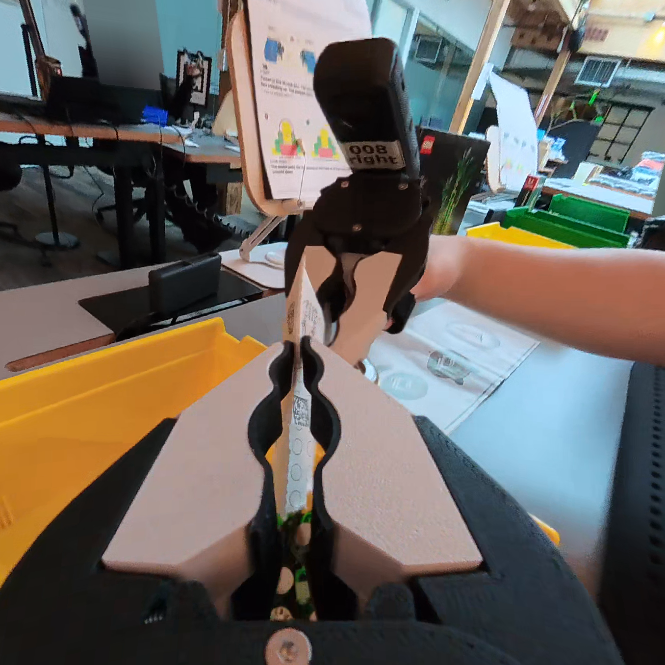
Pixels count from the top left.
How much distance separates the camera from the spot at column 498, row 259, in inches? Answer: 13.2
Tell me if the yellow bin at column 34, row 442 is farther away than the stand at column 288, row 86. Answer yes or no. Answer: No.
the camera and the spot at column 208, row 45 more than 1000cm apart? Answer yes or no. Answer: No.
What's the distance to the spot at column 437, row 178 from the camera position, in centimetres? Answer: 78.8
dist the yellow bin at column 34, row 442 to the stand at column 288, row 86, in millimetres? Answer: 550
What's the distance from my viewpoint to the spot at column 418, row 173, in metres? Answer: 0.291
